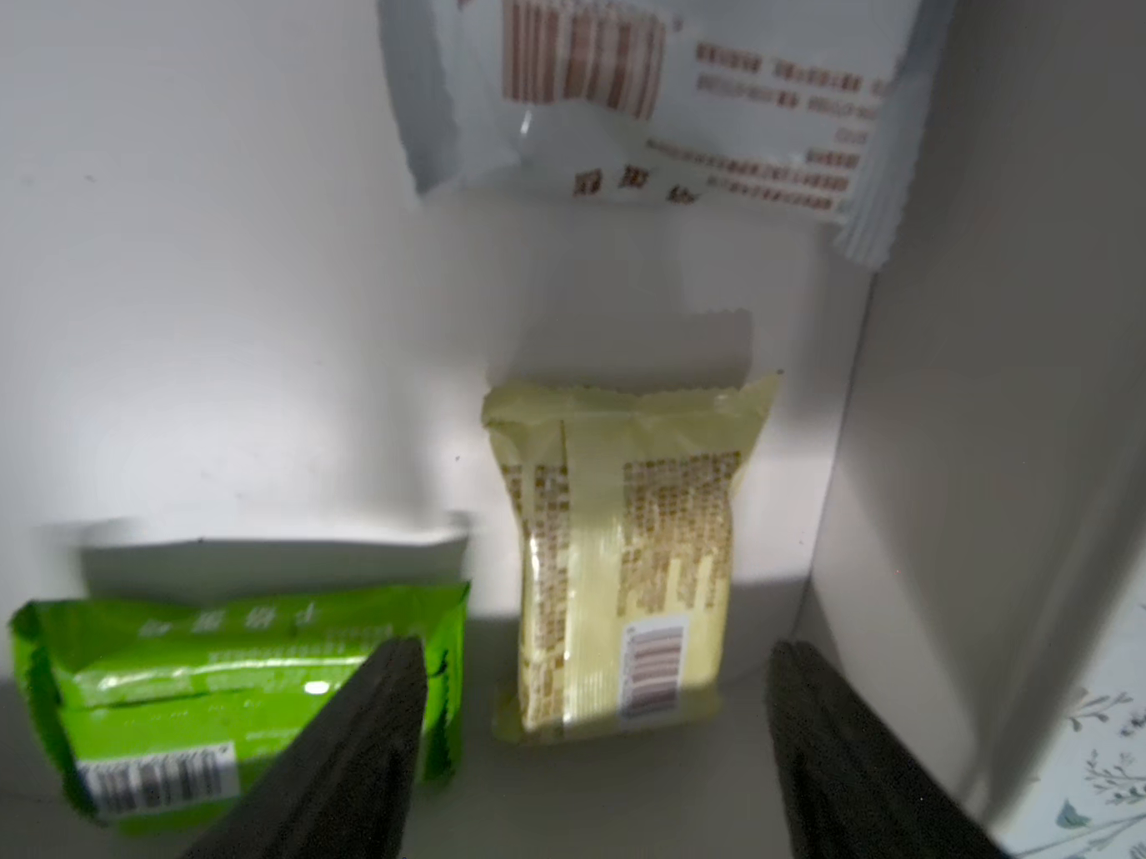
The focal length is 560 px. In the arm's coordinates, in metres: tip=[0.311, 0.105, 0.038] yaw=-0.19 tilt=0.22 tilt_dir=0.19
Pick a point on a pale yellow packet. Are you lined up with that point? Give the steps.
Pale yellow packet: pixel (624, 536)
Where the gripper would land: (592, 603)
Offset right in the picture ≈ 0.007 m
Offset up in the picture ≈ 0.013 m
Picture right, in the arm's axes = (cos(yaw), sin(yaw)) = (cos(-0.19), sin(-0.19)) = (0.982, -0.189)
Picture up, in the arm's axes = (-sin(yaw), cos(yaw)) = (0.189, 0.982)
Move = offset right × picture right + offset up × picture up = 0.007 × (0.982, -0.189) + 0.013 × (0.189, 0.982) = (0.009, 0.011) m
Goal = tip + move = (0.311, 0.105) + (0.009, 0.011) = (0.320, 0.116) m
Length of the move = √(0.009² + 0.011²) = 0.014 m
Lined up (within 0.02 m)? 0.014 < 0.02, so yes
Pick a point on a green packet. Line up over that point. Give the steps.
Green packet: pixel (217, 665)
Where the gripper would land: (592, 603)
Offset right in the picture ≈ -0.065 m
Offset up in the picture ≈ -0.001 m
Picture right, in the arm's axes = (cos(yaw), sin(yaw)) = (cos(-0.19), sin(-0.19)) = (0.982, -0.189)
Picture up, in the arm's axes = (-sin(yaw), cos(yaw)) = (0.189, 0.982)
Move = offset right × picture right + offset up × picture up = -0.065 × (0.982, -0.189) + (-0.001) × (0.189, 0.982) = (-0.064, 0.011) m
Goal = tip + move = (0.311, 0.105) + (-0.064, 0.011) = (0.247, 0.116) m
Length of the move = √((-0.064)² + 0.011²) = 0.065 m
Lined up already (within 0.02 m)? 0.065 ≥ 0.02, so no
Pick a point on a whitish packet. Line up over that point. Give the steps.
Whitish packet: pixel (651, 58)
Where the gripper would land: (592, 603)
Offset right in the picture ≈ 0.008 m
Offset up in the picture ≈ 0.088 m
Picture right, in the arm's axes = (cos(yaw), sin(yaw)) = (cos(-0.19), sin(-0.19)) = (0.982, -0.189)
Picture up, in the arm's axes = (-sin(yaw), cos(yaw)) = (0.189, 0.982)
Move = offset right × picture right + offset up × picture up = 0.008 × (0.982, -0.189) + 0.088 × (0.189, 0.982) = (0.024, 0.085) m
Goal = tip + move = (0.311, 0.105) + (0.024, 0.085) = (0.335, 0.190) m
Length of the move = √(0.024² + 0.085²) = 0.088 m
Lined up already (within 0.02 m)? 0.088 ≥ 0.02, so no
